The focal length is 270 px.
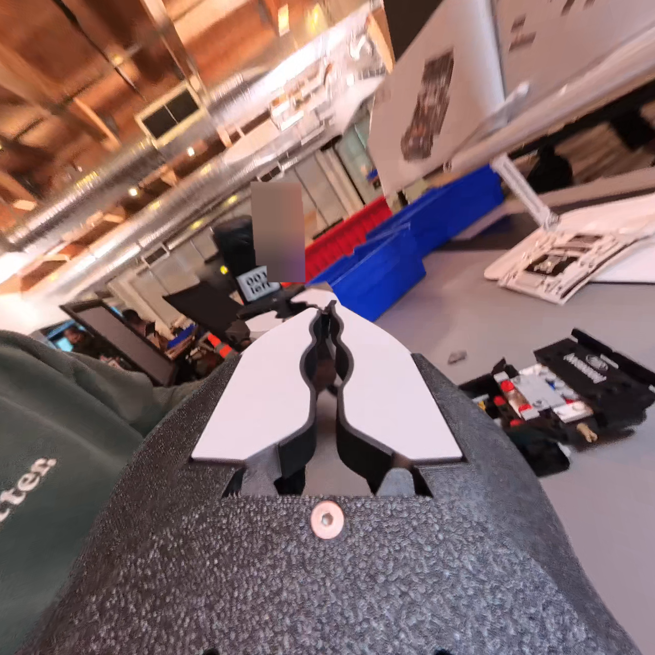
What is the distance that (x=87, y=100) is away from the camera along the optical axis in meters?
3.019

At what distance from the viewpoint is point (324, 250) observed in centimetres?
88.1

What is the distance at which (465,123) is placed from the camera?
28.9 cm

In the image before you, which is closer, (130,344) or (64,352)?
(64,352)

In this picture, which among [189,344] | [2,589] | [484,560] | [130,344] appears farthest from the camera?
[189,344]

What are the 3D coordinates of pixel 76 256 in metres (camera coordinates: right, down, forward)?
(-4.229, -1.197, 4.625)

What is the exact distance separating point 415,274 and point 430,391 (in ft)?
1.576

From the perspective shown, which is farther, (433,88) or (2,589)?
(433,88)

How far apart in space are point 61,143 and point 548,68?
4.834 metres

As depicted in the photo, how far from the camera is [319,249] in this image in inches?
34.54

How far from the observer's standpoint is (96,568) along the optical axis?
4.7 cm

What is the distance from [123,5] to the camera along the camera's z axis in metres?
2.432

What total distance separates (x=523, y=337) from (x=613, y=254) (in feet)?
0.372

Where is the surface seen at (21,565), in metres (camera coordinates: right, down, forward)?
(-0.197, 0.153, 0.177)

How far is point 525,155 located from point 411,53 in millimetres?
2049

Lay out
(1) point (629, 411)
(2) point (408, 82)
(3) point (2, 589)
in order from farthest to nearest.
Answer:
(2) point (408, 82) → (3) point (2, 589) → (1) point (629, 411)

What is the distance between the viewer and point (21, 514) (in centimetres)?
19.3

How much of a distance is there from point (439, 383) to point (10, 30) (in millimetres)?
3963

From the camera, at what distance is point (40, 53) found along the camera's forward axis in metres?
2.367

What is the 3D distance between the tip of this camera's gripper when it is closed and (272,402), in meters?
0.075

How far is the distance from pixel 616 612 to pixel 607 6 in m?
0.349

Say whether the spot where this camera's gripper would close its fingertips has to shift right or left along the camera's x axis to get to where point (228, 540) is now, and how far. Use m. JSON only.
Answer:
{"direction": "left", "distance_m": 0.017}

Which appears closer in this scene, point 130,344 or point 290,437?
point 290,437

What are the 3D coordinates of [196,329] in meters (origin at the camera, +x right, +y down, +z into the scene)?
(-1.827, 0.021, 3.838)

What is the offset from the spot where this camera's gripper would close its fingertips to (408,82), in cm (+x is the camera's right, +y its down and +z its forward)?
(9.6, -28.1, 18.1)

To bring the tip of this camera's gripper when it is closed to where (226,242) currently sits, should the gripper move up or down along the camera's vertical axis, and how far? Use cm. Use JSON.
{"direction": "up", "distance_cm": 7.1}

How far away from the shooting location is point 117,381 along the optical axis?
373 millimetres
